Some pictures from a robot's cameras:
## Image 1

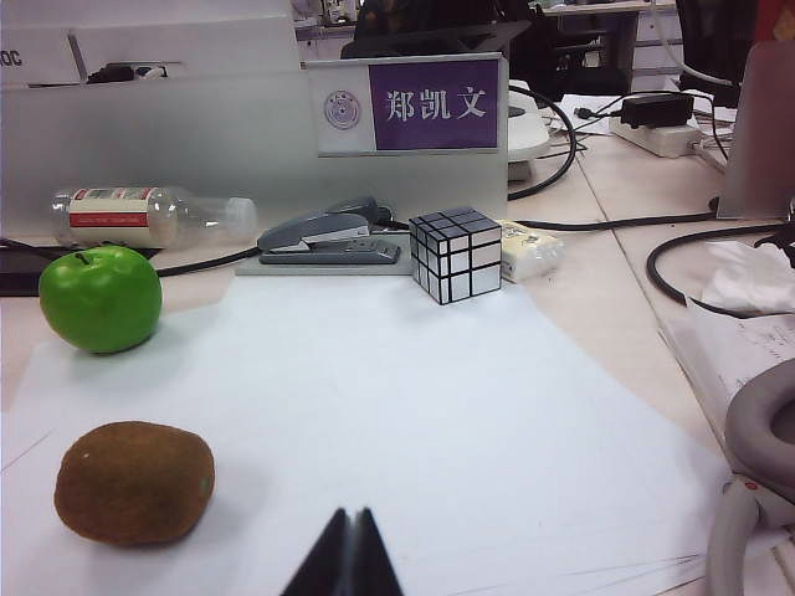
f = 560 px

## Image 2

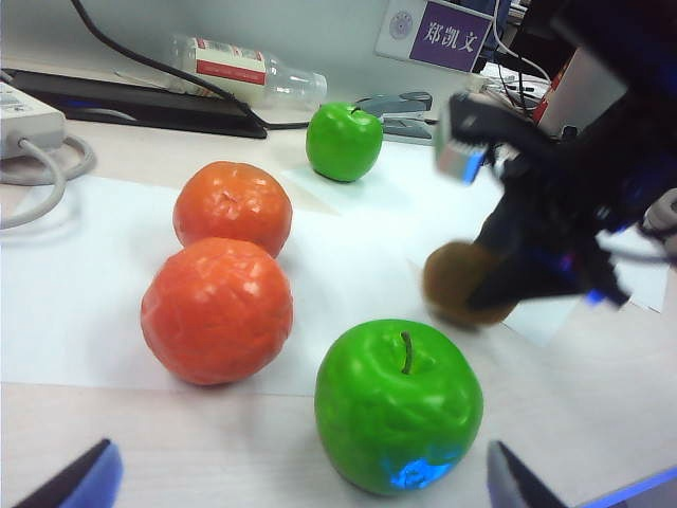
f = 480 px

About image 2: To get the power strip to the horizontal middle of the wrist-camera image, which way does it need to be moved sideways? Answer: Right.
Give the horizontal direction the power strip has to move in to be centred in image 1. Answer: Left.
